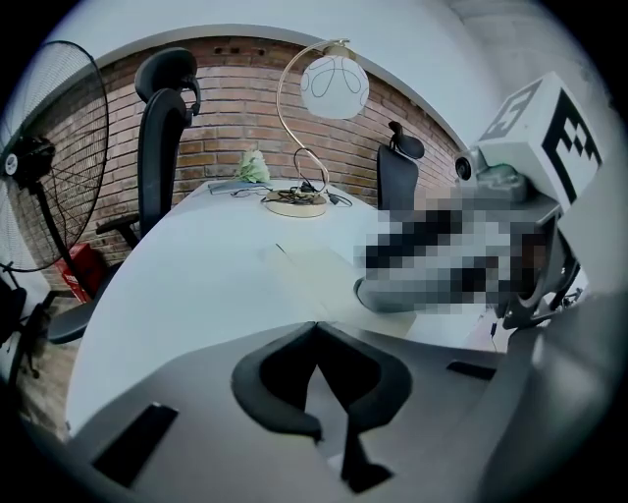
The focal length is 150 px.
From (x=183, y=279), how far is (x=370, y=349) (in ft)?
0.61

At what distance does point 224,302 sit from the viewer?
0.397ft

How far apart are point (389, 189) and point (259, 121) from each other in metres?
0.72

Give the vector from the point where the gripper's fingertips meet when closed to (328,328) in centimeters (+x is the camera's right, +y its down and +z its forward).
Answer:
(0.0, 0.0, -1.6)

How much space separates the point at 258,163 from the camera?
0.47 m

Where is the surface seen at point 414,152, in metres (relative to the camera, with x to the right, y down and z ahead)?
(0.597, -0.600, 0.710)

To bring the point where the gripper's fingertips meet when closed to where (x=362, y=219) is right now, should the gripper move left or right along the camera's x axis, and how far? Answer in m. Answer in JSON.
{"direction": "right", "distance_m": 0.110}

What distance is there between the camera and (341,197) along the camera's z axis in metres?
0.53

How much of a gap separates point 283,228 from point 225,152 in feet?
2.01

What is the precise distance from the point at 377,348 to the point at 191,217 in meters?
0.36

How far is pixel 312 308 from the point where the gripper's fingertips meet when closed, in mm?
25

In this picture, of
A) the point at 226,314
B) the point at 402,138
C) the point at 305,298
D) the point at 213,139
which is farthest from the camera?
the point at 402,138

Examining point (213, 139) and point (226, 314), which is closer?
point (226, 314)

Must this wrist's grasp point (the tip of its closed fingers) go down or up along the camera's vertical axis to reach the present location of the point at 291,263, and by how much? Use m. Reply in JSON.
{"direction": "up", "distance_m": 0.037}

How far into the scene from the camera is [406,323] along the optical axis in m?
0.12

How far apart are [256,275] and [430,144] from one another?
1.57 metres

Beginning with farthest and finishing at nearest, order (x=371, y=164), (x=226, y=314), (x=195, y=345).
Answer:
1. (x=371, y=164)
2. (x=226, y=314)
3. (x=195, y=345)

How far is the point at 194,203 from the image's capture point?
1.019 ft

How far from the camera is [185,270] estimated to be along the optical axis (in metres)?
0.14

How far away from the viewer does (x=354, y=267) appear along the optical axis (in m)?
0.20

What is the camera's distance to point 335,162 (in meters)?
0.77

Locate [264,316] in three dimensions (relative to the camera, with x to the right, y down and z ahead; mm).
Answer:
(-45, 57, 118)

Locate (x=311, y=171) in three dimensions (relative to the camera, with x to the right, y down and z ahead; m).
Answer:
(-0.029, -0.434, 0.751)

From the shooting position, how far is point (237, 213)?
0.945 feet

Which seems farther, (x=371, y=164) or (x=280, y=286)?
(x=371, y=164)

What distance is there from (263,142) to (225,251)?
660mm

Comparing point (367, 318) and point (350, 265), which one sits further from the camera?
point (350, 265)
